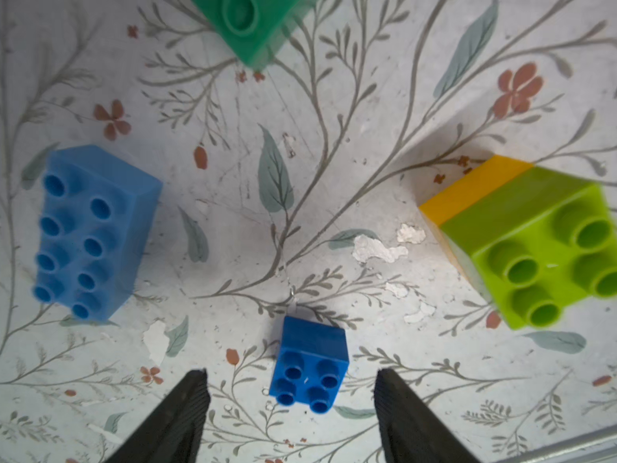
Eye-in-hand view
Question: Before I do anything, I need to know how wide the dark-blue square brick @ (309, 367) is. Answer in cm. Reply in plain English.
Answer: Close to 3.1 centimeters.

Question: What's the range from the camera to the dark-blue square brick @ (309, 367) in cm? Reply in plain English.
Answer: The depth is 11.8 centimeters.

